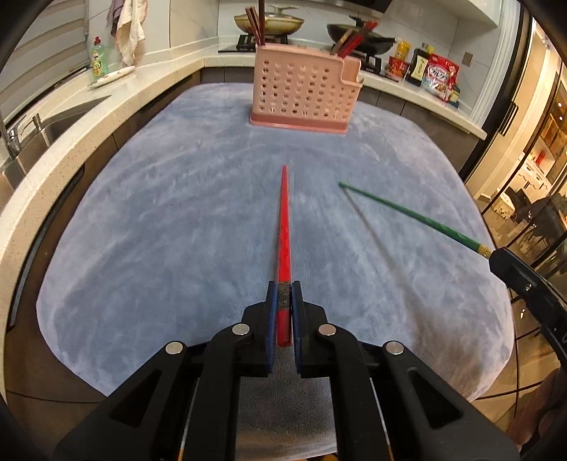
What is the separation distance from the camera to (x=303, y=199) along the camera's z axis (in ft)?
0.84

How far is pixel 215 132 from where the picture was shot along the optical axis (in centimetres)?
32.3

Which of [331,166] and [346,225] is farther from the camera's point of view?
[331,166]

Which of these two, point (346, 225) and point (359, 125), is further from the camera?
point (359, 125)

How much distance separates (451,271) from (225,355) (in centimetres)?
29.0

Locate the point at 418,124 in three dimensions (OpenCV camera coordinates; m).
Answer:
(0.582, -0.459, 0.734)

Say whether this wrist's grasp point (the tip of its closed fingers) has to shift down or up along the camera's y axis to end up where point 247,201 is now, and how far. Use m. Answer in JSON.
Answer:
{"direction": "up", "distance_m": 0.067}

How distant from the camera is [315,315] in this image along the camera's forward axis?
0.09 metres

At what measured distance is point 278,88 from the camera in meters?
0.30

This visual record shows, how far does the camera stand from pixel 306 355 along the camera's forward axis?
2.75 inches

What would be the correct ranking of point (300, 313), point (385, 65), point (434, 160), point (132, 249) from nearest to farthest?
point (300, 313), point (132, 249), point (434, 160), point (385, 65)

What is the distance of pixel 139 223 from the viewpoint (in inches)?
8.05

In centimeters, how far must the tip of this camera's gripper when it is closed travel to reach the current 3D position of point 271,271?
6.8

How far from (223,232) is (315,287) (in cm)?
10.5

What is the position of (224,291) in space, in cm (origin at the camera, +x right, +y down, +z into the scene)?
(-5.2, 5.3, 18.0)

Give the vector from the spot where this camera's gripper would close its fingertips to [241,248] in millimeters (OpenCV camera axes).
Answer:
(-40, -17, 76)

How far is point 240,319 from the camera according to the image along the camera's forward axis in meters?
0.17

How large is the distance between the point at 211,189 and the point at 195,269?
10.4 cm

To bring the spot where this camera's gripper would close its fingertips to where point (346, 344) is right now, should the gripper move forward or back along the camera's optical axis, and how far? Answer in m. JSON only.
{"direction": "back", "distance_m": 0.060}

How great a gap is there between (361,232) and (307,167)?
11.9 centimetres

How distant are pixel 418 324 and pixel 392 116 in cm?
56.6

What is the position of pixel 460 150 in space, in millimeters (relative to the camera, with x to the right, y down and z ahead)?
(900, -405, 782)

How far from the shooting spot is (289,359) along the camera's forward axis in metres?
0.15

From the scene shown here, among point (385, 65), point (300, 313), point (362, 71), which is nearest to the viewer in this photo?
point (300, 313)

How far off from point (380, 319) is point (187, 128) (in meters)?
0.40

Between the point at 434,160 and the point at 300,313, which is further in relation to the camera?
the point at 434,160

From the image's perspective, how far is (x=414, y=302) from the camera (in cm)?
19.5
